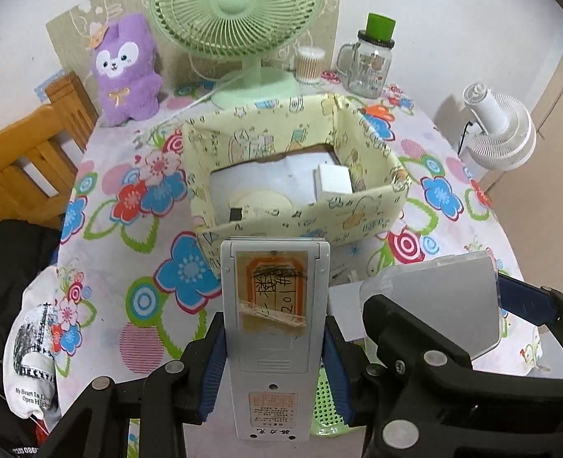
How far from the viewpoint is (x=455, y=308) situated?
0.321 ft

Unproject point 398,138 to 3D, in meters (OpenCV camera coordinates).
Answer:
(0.211, -0.167, 0.404)

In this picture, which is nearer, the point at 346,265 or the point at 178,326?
the point at 178,326

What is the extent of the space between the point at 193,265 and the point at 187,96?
379mm

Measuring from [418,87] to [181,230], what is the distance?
30.52 inches

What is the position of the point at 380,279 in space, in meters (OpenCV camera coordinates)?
(0.044, 0.022, 0.106)

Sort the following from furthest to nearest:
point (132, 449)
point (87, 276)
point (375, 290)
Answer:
point (87, 276)
point (132, 449)
point (375, 290)

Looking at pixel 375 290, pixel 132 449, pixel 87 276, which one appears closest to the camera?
pixel 375 290

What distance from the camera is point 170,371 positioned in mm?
68

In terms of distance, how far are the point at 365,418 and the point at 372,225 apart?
220mm

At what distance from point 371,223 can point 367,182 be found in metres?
0.058

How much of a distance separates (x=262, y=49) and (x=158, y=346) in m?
0.410

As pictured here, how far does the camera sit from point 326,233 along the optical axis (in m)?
0.236

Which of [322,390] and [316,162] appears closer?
[322,390]

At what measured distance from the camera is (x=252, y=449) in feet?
0.577

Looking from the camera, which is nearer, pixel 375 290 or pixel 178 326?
pixel 375 290

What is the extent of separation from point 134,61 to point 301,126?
33.2 centimetres

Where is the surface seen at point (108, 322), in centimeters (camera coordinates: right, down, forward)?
(-20.2, 10.4, 22.9)

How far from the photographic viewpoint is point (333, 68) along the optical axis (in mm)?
529

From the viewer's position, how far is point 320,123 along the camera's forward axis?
1.017 ft

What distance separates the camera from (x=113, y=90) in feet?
1.106

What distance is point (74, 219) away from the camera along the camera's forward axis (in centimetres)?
29.7

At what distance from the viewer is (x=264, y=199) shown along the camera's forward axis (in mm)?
295
